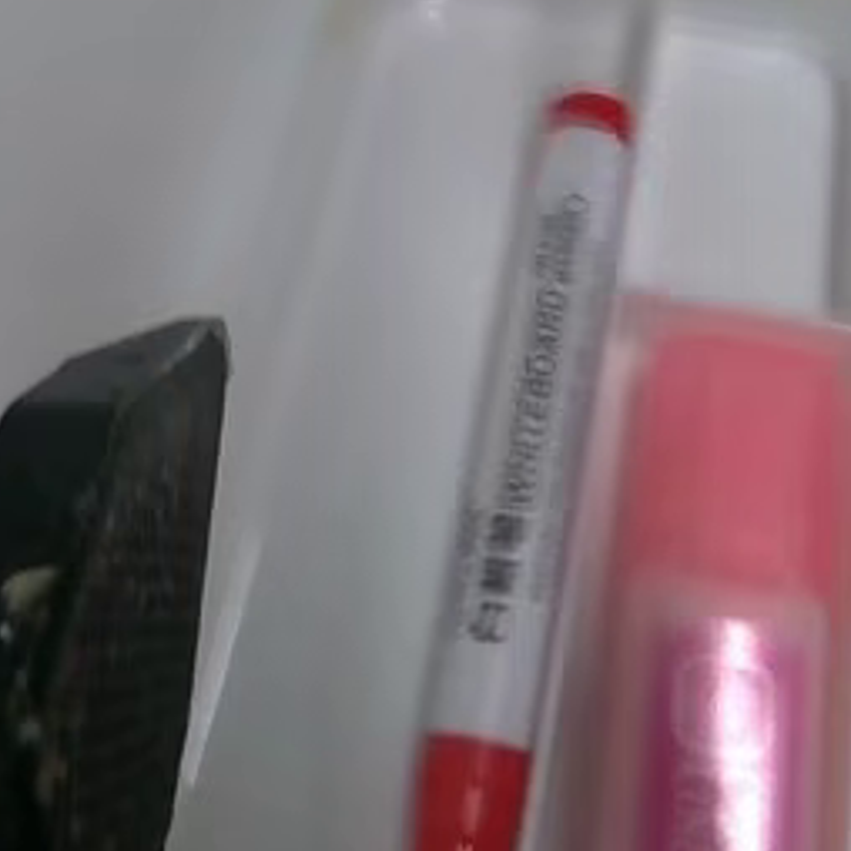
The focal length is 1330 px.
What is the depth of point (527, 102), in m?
0.210
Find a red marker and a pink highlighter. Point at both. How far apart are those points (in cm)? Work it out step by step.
Red marker: at (497, 628), depth: about 17.2 cm
Pink highlighter: at (735, 611), depth: about 16.2 cm
Offset in the image plane: about 2.9 cm
Depth offset = 17.2 - 16.2 = 1.0 cm
Distance = sqrt(offset in the image plane^2 + depth offset^2) = sqrt(2.9^2 + 1.0^2) = 3.1 cm
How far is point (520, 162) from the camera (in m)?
0.205
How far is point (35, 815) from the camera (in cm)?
6.2
